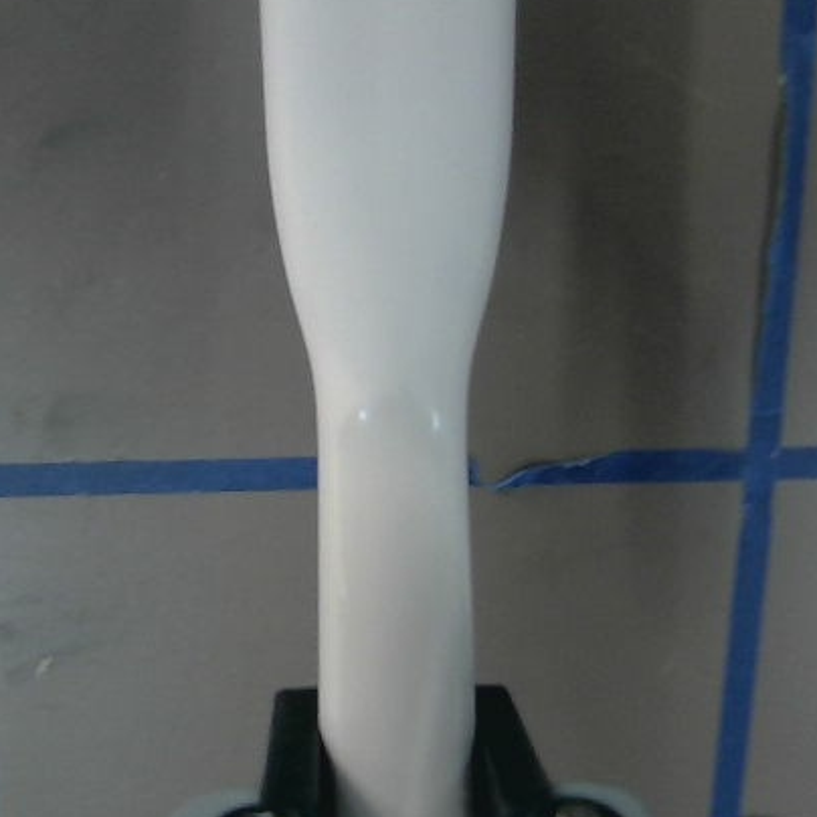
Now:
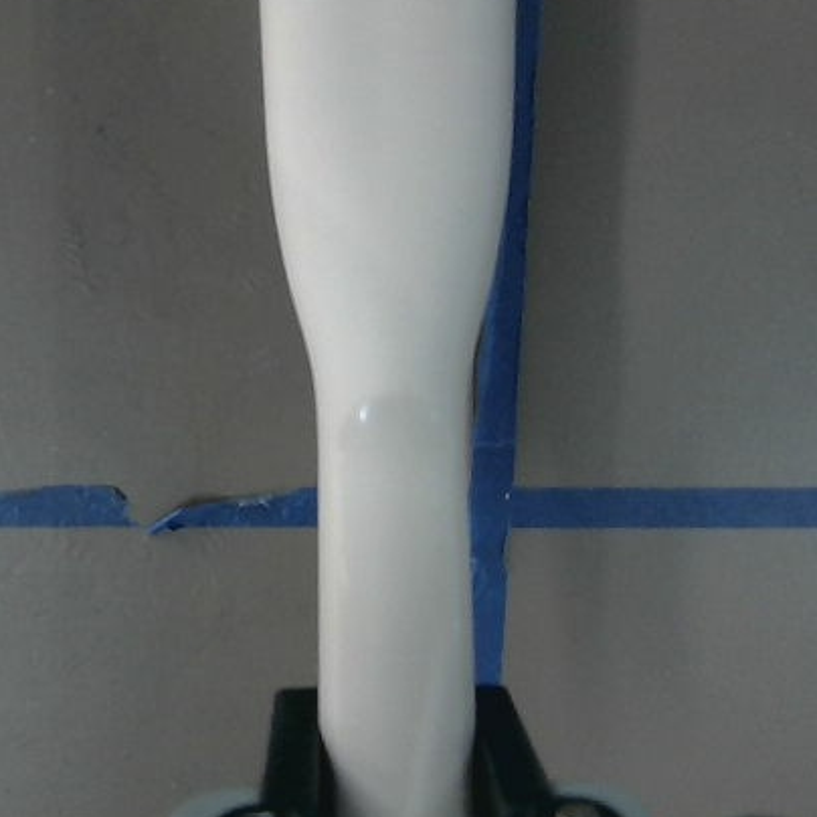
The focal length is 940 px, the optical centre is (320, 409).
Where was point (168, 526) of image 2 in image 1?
[512, 485]
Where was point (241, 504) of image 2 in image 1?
[566, 466]
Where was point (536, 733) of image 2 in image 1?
[792, 647]
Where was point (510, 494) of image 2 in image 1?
[777, 452]
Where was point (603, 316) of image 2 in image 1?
out of view
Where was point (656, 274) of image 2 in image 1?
out of view
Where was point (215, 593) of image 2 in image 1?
[541, 538]
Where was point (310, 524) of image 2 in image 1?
[618, 481]
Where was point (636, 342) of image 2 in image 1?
out of view
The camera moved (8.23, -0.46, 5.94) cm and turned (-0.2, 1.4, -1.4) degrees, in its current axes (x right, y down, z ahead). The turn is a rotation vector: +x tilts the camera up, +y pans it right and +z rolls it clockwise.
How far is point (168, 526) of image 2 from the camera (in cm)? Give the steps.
In image 1: (512, 485)
Lens distortion: small
Without the rotation = (512, 485) rotated by (0.2, -1.4, 1.4) degrees = (486, 486)
Disparity in x = 486 - 168 = 318 px
Pixels from centre = 486 - 320 = 166 px
Depth = (focal length * move right - pixels from centre * move ahead) / disparity = (940 * 8.23 - 166 * 5.94) / 318 = (7736.2 - 986.04) / 318 = 6750.16 / 318 = 21.2 cm
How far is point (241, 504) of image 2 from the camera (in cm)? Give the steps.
In image 1: (566, 466)
Lens distortion: small
Without the rotation = (566, 466) rotated by (0.2, -1.4, 1.4) degrees = (540, 468)
Disparity in x = 540 - 241 = 299 px
Pixels from centre = 540 - 320 = 220 px
Depth = (focal length * move right - pixels from centre * move ahead) / disparity = (940 * 8.23 - 220 * 5.94) / 299 = (7736.2 - 1306.8) / 299 = 6429.4 / 299 = 21.5 cm
